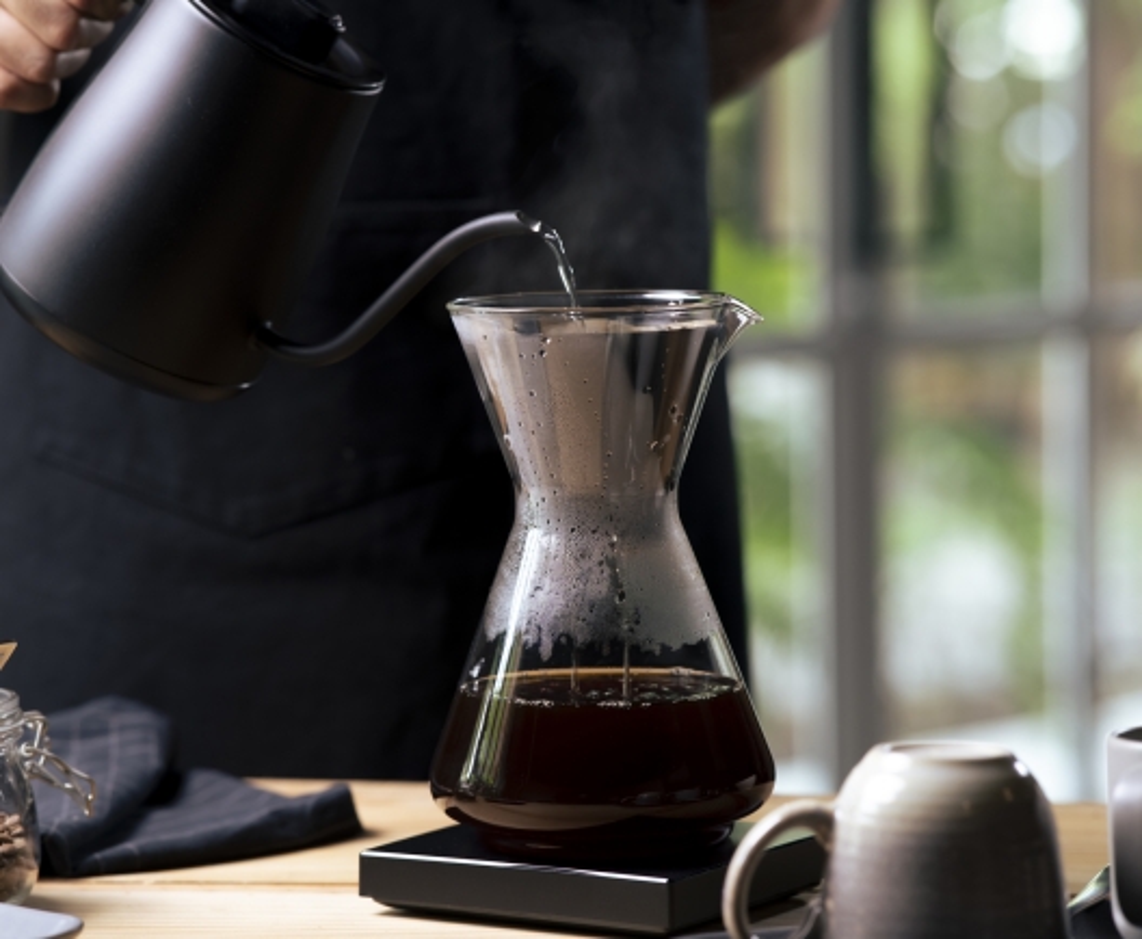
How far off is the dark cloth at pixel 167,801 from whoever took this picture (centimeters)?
Approx. 115.9 centimeters.
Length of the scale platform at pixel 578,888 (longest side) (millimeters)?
Approx. 168 millimeters.
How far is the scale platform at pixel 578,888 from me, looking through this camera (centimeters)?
Approx. 92.6 centimeters.
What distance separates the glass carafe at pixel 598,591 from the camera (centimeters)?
Approx. 95.8 centimeters.
